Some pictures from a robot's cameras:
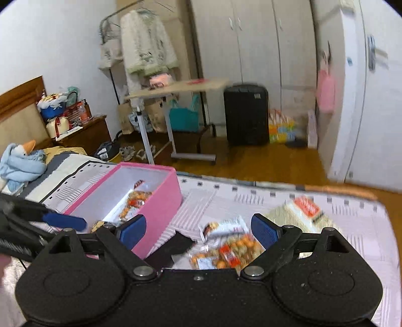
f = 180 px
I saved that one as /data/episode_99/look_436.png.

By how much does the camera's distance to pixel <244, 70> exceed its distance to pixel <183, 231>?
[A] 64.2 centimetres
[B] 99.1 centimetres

[B]

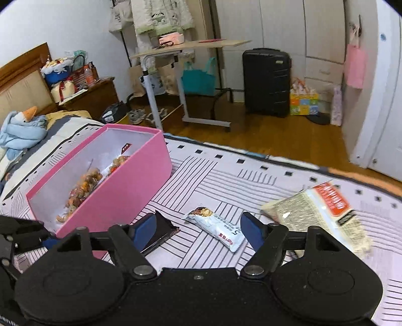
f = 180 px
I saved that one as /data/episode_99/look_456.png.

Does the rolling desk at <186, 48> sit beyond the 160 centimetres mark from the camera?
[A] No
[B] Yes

[A]

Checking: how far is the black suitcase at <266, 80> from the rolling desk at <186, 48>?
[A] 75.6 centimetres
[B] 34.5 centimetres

[A]

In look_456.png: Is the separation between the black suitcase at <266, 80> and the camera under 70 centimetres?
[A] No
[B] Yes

[A]

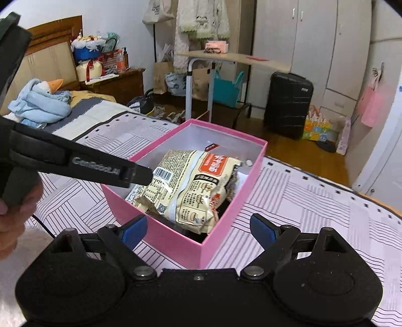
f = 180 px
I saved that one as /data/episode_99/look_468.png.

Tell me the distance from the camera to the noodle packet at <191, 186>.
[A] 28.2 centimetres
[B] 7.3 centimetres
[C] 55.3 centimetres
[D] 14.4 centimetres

[A]

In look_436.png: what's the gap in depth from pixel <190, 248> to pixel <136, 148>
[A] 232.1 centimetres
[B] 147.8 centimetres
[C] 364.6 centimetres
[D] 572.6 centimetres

[B]

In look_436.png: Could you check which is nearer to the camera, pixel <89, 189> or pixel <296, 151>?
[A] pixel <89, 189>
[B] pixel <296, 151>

[A]

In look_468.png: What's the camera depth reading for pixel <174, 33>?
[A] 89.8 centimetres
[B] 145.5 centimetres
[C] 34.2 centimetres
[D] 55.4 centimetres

[B]

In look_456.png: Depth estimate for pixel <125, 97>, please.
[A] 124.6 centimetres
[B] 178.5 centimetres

[B]

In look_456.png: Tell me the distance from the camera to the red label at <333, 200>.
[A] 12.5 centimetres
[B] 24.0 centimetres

[B]

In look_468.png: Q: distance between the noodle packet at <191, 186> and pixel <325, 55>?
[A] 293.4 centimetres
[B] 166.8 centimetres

[B]

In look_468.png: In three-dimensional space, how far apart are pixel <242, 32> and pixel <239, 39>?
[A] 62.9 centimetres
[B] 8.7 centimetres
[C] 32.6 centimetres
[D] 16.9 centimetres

[B]

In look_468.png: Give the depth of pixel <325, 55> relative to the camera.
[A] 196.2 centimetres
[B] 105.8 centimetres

[B]

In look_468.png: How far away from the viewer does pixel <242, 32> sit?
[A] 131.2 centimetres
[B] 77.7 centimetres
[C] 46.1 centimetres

[A]

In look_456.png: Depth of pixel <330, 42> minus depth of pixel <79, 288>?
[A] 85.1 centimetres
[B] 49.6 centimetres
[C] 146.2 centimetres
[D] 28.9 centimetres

[A]

